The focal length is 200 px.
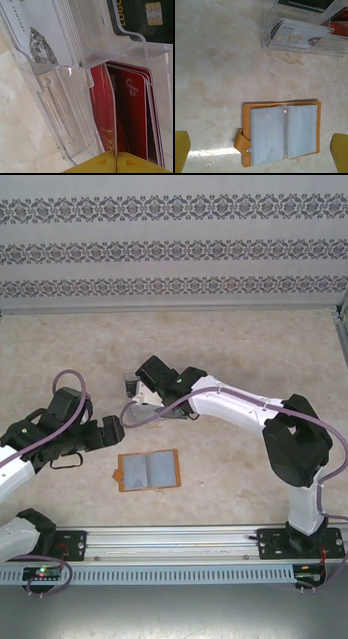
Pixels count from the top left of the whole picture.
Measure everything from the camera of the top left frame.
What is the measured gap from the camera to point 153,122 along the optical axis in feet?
0.355

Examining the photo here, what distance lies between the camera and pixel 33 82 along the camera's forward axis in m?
0.157

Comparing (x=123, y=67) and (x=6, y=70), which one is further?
(x=6, y=70)

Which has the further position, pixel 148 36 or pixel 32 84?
pixel 32 84

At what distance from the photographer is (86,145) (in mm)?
196

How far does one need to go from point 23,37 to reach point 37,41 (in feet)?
0.046

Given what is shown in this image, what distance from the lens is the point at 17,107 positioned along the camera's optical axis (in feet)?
0.517

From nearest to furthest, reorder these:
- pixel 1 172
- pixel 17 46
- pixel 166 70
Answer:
1. pixel 17 46
2. pixel 1 172
3. pixel 166 70

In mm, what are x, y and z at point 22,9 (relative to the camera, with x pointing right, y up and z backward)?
(-34, 41, -113)

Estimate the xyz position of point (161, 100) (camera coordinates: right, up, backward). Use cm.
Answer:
(8.7, -1.6, -22.2)

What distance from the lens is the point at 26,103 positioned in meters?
0.160

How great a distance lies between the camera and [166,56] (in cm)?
20.5

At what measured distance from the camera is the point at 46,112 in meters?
0.169

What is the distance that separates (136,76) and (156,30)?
2.8 cm

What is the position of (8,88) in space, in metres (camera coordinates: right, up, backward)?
(-0.055, -0.002, -0.151)

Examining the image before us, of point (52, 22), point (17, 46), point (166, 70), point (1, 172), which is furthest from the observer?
point (166, 70)

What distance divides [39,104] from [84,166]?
95 mm

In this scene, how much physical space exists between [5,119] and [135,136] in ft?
0.321

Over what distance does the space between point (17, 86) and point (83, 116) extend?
0.062m

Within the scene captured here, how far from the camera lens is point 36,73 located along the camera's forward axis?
0.509 feet

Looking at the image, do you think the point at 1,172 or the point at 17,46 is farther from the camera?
the point at 1,172

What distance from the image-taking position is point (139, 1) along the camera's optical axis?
9.9cm
